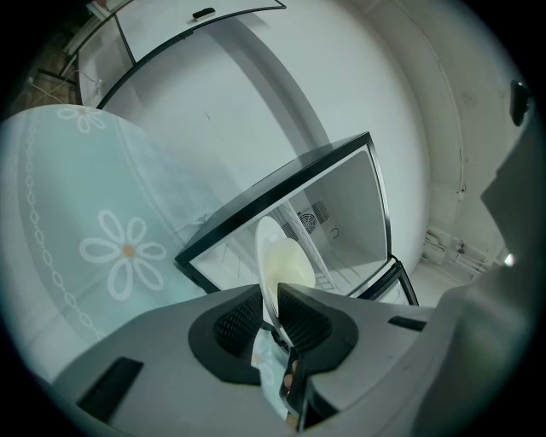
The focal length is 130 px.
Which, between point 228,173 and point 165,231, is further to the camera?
point 228,173

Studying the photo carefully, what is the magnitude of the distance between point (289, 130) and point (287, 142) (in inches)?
3.49

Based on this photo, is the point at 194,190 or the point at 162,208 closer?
the point at 162,208

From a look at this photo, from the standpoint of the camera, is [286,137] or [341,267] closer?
[341,267]

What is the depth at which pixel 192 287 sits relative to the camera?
23.5cm

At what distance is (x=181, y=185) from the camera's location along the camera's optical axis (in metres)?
0.435

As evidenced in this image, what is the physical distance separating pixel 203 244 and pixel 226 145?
0.696m

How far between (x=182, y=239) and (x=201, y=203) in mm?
260

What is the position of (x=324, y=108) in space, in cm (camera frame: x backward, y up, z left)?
(-59.2, 64.6, -30.2)

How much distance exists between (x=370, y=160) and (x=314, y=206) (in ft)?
0.848

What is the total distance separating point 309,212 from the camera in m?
0.466

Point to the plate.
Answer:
[281, 268]

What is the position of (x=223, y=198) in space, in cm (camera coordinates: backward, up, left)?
(-75.9, 12.4, 30.9)

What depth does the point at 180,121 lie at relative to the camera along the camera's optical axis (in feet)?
1.883

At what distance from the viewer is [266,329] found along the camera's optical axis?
33.5 cm

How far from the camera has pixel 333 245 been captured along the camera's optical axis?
0.524 meters

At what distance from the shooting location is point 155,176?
315mm

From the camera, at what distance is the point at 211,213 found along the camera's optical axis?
21.21 inches
